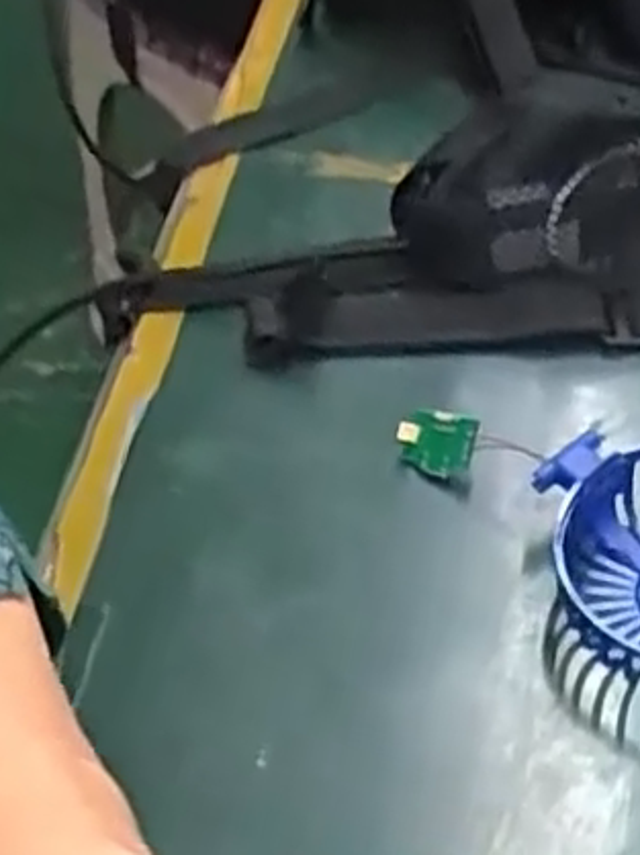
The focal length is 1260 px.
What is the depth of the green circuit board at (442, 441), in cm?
46.9
